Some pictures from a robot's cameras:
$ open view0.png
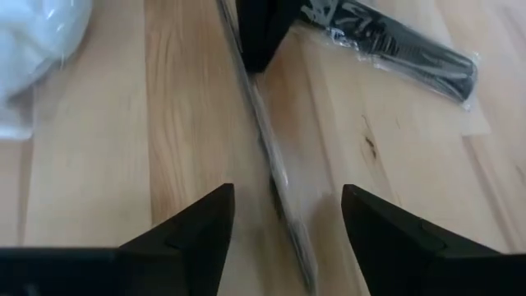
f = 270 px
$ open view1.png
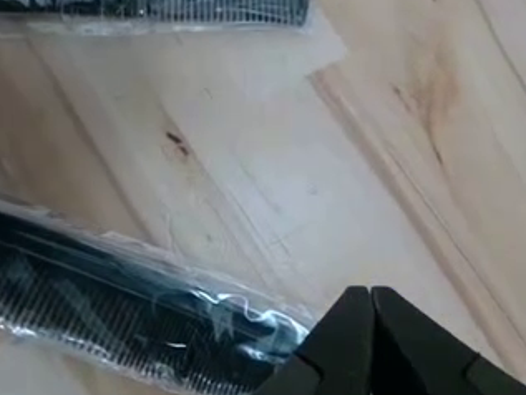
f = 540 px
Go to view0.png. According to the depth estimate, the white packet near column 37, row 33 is 10.3cm from the camera.
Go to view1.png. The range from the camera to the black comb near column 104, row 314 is 17.2cm.
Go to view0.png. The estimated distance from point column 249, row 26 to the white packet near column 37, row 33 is 8.6cm.
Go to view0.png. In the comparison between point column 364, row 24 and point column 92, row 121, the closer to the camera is point column 92, row 121.
